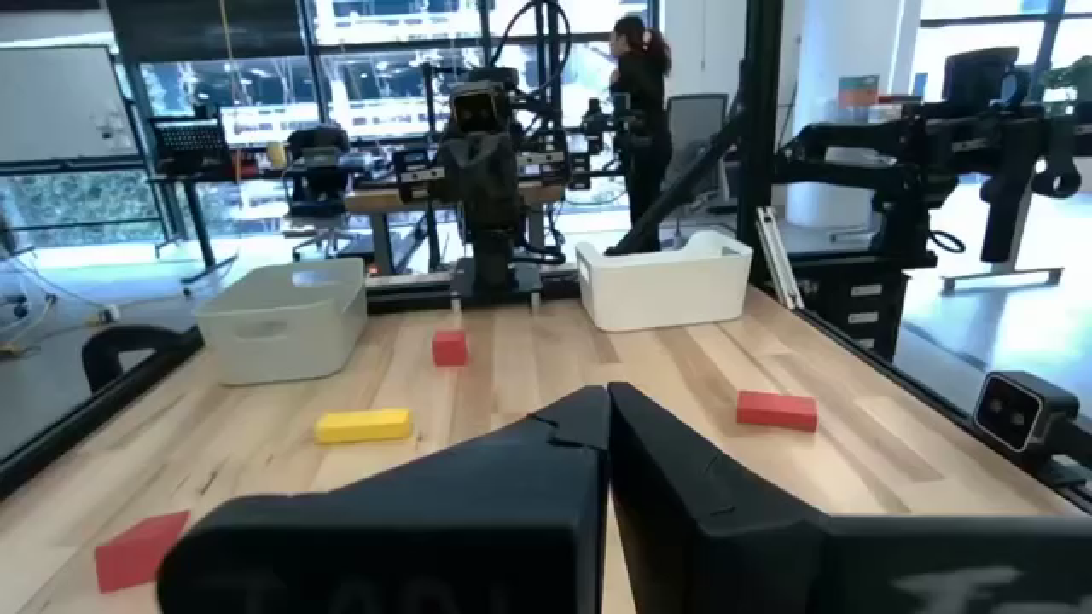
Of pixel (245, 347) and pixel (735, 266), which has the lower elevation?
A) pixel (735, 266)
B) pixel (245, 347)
B
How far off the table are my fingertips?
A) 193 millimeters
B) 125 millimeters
A
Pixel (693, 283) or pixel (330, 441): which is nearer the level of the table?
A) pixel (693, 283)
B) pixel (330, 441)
B
